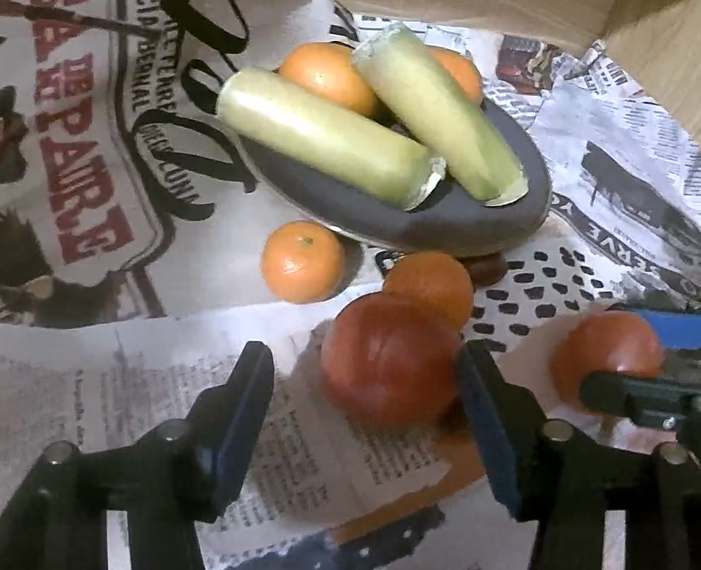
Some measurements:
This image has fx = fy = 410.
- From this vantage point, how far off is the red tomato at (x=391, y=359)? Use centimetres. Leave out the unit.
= 12.2
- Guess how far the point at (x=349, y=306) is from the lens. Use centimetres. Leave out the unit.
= 13.6
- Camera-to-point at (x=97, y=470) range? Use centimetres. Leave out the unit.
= 6.7
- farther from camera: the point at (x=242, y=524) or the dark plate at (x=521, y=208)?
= dark plate at (x=521, y=208)
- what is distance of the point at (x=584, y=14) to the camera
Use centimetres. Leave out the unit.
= 35.2
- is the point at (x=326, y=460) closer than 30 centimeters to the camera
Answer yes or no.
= Yes
